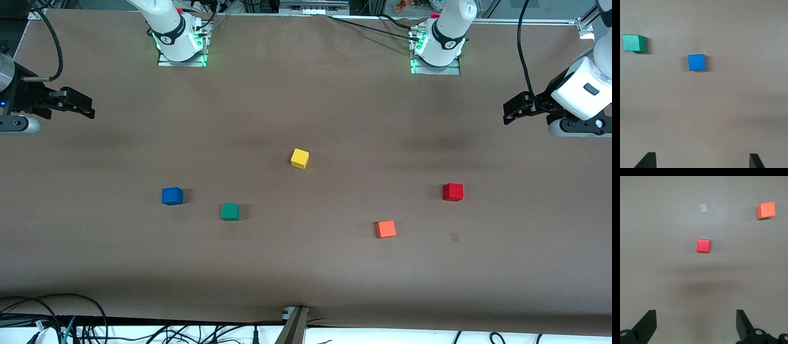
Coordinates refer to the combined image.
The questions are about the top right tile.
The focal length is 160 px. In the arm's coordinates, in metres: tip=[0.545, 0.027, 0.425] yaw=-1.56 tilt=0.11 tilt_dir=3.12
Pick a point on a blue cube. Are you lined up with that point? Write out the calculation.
Blue cube: pixel (696, 62)
Going straight down, the gripper lands at: (711, 88)
Offset right in the image ≈ -0.045 m
Offset up in the image ≈ 0.094 m
Image right, in the arm's axes = (cos(yaw), sin(yaw)) = (cos(-1.56), sin(-1.56)) = (0.011, -1.000)
Image up, in the arm's axes = (-sin(yaw), cos(yaw)) = (1.000, 0.011)
Move = offset right × image right + offset up × image up = -0.045 × (0.011, -1.000) + 0.094 × (1.000, 0.011) = (0.094, 0.046) m
Goal = tip + move = (0.545, 0.027) + (0.094, 0.046) = (0.639, 0.073) m
Length of the move = √(0.094² + 0.046²) = 0.105 m
Lined up (within 0.02 m)? 0.105 ≥ 0.02, so no
